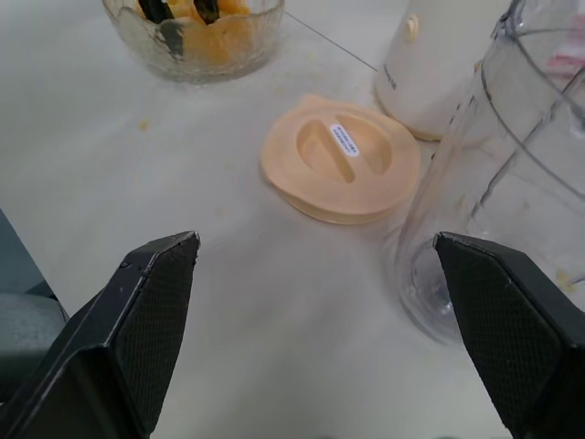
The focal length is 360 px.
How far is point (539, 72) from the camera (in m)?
0.100
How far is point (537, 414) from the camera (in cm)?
6.2
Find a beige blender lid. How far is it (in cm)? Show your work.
Position in the image: (342, 162)
Endpoints: (266, 138), (413, 187)
Size in the image = √((413 − 266)² + (187 − 138)²) = 155 px
Physical size ≈ 13.0 cm
Depth = focal length × physical size / size in the image = 360 × 13.0 / 155 = 30.2 cm
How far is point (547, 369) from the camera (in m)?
0.060
